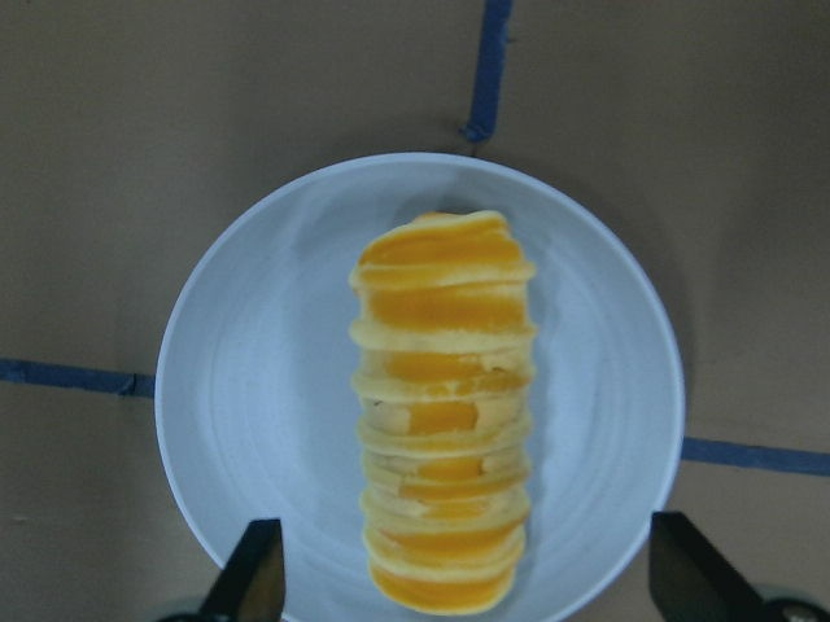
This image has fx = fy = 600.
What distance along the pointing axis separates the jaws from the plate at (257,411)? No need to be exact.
About 9 cm, forward only.

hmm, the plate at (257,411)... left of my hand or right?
Left.

